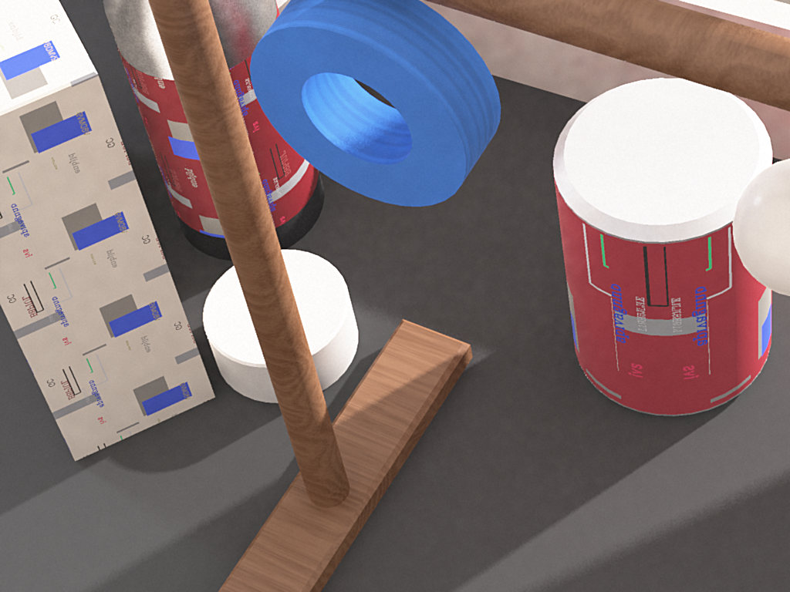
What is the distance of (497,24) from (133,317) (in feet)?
0.699

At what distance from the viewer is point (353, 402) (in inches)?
30.58

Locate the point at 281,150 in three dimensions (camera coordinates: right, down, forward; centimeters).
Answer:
(-4.4, -5.7, 80.5)

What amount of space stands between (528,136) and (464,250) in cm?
6.5

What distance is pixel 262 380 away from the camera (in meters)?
0.784

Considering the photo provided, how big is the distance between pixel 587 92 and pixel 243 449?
0.213 metres

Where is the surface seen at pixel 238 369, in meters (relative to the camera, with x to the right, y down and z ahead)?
(-0.059, 0.028, 0.784)

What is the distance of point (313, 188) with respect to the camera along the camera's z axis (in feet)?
2.754

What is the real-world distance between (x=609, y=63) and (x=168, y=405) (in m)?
0.227

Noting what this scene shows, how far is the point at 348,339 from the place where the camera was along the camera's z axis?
794 mm

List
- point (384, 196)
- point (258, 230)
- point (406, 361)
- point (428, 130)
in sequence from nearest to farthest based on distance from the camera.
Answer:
point (428, 130)
point (384, 196)
point (258, 230)
point (406, 361)

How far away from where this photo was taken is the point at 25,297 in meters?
0.717

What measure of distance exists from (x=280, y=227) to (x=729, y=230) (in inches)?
8.42

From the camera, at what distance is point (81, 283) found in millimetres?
724

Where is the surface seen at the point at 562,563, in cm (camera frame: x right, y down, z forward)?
(5.9, 9.5, 73.6)

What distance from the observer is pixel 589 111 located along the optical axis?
2.354 feet

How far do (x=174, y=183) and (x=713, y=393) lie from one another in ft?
0.744

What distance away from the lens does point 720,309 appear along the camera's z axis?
28.25 inches

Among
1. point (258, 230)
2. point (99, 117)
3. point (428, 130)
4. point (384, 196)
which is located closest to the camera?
point (428, 130)

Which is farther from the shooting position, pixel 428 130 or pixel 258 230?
pixel 258 230

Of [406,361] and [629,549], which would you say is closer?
[629,549]

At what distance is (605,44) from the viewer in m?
0.470

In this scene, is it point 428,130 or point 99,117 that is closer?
point 428,130
